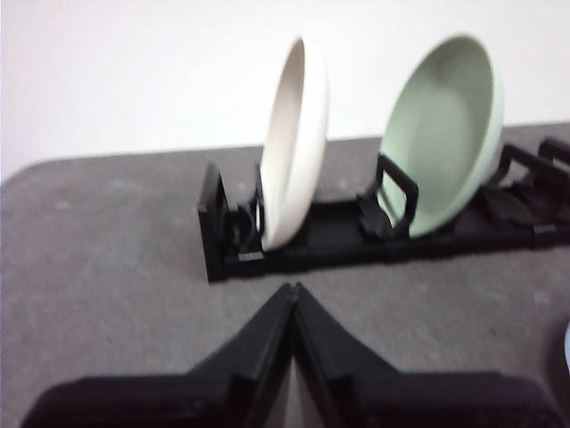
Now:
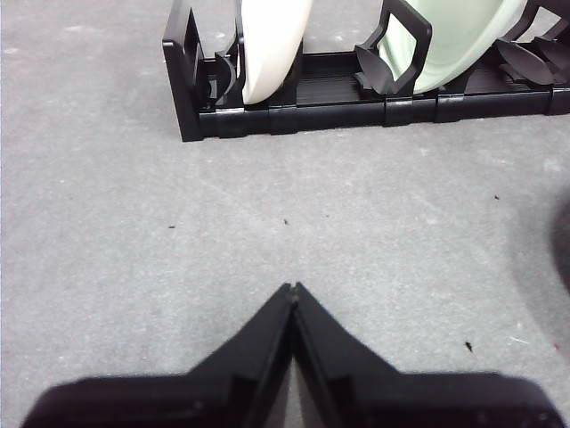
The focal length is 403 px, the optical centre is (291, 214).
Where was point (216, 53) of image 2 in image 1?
[239, 205]
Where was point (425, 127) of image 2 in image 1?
[423, 266]
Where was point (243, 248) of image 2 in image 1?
hidden
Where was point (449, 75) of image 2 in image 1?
[436, 223]
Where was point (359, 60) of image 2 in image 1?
[361, 208]
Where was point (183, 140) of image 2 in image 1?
[209, 282]
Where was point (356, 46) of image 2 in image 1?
[358, 197]
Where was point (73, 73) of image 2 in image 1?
[116, 224]
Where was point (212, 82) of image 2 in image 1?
[235, 230]
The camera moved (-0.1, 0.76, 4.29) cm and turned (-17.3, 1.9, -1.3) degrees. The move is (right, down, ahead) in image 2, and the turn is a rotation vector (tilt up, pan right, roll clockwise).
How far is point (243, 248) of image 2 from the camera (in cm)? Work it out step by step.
Match in image 1: hidden, so can't triangulate
Estimated depth ~ 24.5 cm
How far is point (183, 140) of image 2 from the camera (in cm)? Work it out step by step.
Match in image 1: (209, 282)
Lens distortion: small
Corrected for the turn = (209, 282) rotated by (17.3, -1.9, 1.3) degrees = (195, 157)
Shift in y = 157 - 140 = 17 px
Pixels from centre = 157 - 214 = -57 px
Depth = (focal length * move down - pixels from centre * move ahead) / shift = (403 * 0.76 - (-57) * 4.29) / 17 = (306.28 - (-244.53)) / 17 = 550.81 / 17 = 32.4 cm
